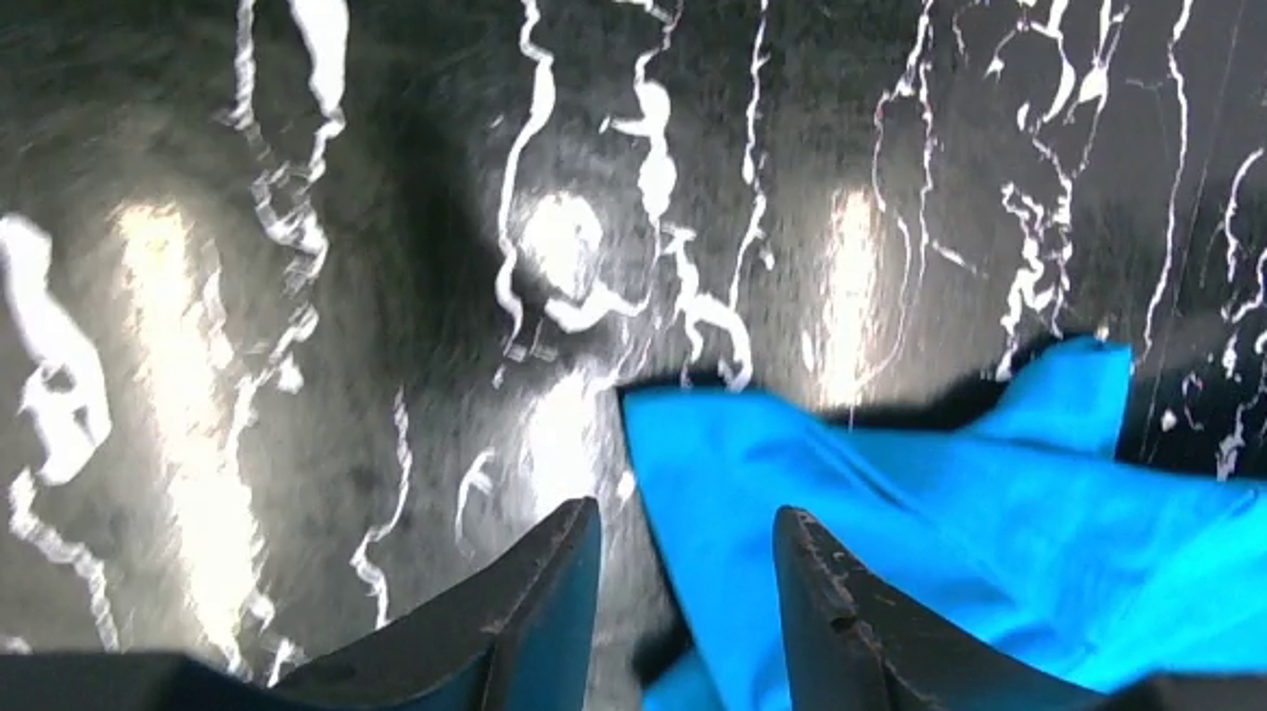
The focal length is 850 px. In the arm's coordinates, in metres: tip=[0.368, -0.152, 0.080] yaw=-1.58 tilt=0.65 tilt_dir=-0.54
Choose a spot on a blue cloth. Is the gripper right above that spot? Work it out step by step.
Blue cloth: pixel (1096, 569)
Where the gripper would land: (588, 415)
Gap right in the picture ≈ 0.140 m
Gap up in the picture ≈ -0.050 m
Picture right, in the arm's axes = (cos(yaw), sin(yaw)) = (cos(-1.58), sin(-1.58)) = (-0.009, -1.000)
Picture up, in the arm's axes = (-sin(yaw), cos(yaw)) = (1.000, -0.009)
Move = gap right × picture right + gap up × picture up = 0.140 × (-0.009, -1.000) + (-0.050) × (1.000, -0.009) = (-0.051, -0.140) m
Goal = tip + move = (0.368, -0.152) + (-0.051, -0.140) = (0.317, -0.292) m
Distance to move = √((-0.051)² + (-0.140)²) = 0.149 m
Lined up (within 0.02 m)? 0.149 ≥ 0.02, so no
